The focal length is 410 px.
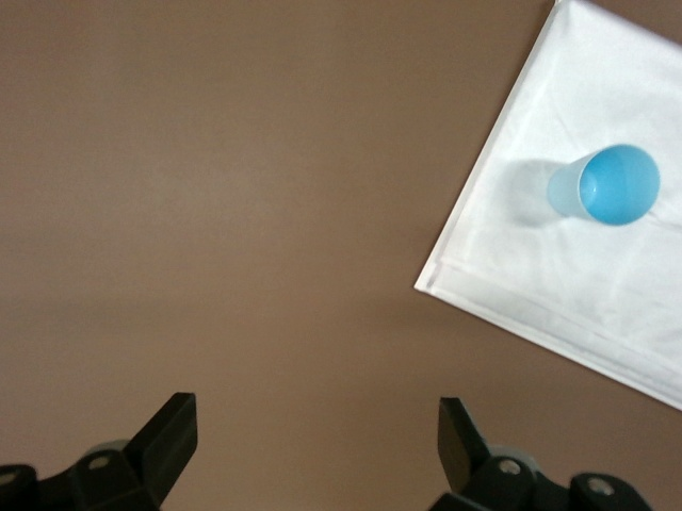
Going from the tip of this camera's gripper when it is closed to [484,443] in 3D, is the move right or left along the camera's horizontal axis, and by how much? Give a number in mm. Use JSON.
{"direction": "right", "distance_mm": 51}

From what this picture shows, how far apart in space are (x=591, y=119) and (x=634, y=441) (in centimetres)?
38.4

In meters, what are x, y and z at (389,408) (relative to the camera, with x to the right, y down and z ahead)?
(0.054, 0.179, 0.496)

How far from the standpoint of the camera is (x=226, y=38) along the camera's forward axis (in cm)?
45.1

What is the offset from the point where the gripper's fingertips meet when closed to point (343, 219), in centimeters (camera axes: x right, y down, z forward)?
(1.0, -10.8, 30.7)

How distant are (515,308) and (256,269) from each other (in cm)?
30.3

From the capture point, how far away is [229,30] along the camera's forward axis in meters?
0.450

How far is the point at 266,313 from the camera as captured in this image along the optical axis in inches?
19.14

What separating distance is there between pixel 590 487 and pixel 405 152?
0.404 meters

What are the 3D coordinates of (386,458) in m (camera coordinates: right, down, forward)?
(0.051, 0.243, 0.504)

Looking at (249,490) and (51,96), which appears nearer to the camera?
(51,96)

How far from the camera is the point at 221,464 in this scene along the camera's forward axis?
0.509 metres

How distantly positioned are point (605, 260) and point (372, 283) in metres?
0.269

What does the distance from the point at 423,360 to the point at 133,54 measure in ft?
1.570

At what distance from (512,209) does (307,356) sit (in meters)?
0.291

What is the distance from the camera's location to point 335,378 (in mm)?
493

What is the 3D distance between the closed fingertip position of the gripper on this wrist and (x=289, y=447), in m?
0.384

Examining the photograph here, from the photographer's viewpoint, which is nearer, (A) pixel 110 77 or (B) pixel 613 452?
(A) pixel 110 77

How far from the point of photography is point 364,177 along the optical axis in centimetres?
46.5

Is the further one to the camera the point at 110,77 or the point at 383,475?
the point at 383,475

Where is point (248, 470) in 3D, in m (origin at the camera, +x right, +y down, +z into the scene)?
(-0.119, 0.261, 0.509)

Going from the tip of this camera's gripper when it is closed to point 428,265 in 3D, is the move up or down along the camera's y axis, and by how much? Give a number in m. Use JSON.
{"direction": "up", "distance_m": 0.056}

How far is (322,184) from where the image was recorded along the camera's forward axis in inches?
18.40

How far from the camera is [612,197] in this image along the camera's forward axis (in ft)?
1.407

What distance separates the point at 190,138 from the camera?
0.464m
